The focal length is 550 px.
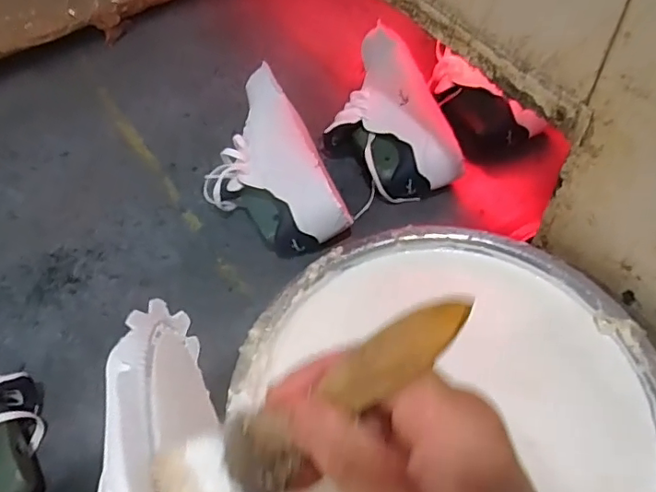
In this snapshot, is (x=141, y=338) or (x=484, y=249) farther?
(x=484, y=249)

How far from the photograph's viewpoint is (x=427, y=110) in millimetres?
669

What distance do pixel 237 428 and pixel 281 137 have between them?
1.576 feet

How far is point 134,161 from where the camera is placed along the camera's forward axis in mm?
763

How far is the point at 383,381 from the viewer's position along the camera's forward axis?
0.629 ft

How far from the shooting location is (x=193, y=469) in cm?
22.0

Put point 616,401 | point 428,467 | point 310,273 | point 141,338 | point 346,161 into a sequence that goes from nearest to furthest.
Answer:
point 428,467 < point 141,338 < point 616,401 < point 310,273 < point 346,161

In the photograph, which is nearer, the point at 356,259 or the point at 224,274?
the point at 356,259

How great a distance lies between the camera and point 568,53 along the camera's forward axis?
1.331ft

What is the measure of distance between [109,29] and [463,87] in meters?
0.613

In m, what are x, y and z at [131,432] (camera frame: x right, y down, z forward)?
(-0.084, 0.080, 0.235)

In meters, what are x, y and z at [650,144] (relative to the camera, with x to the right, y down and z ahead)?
(0.223, -0.071, 0.380)

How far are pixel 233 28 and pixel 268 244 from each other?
466 mm

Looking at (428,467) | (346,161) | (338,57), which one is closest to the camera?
(428,467)

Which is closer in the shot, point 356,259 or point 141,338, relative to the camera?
point 141,338

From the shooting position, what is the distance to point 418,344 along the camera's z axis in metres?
0.185

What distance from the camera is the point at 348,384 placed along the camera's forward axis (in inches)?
7.74

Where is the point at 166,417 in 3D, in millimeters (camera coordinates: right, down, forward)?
(-75, 80, 256)

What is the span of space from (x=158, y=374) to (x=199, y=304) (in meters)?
0.361

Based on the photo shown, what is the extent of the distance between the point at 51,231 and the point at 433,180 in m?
0.490

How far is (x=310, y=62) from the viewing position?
829 millimetres

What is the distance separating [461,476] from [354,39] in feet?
2.513

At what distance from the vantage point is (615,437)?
403 millimetres
